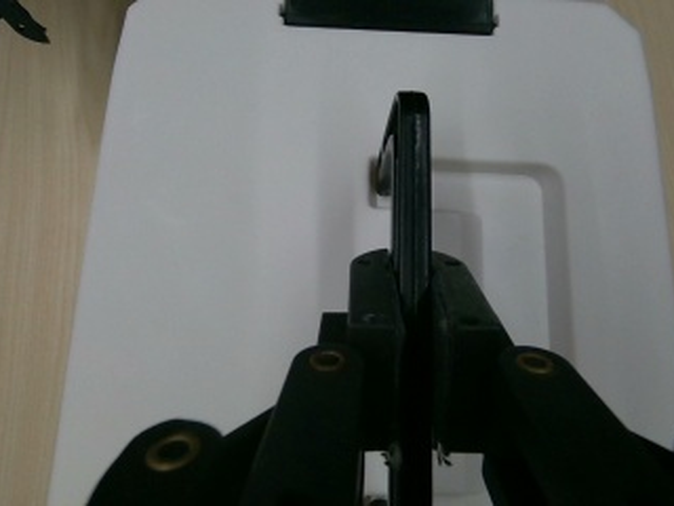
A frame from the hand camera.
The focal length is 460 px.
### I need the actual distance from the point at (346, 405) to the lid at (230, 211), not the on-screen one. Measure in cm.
Approximately 7.2 cm

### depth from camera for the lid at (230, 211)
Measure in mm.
Approximately 120 mm

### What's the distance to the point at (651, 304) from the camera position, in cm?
Approximately 11.6 cm

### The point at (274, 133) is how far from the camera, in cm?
Approximately 12.6 cm

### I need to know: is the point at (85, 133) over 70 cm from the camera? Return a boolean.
False

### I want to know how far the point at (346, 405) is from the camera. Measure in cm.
Approximately 6.2 cm

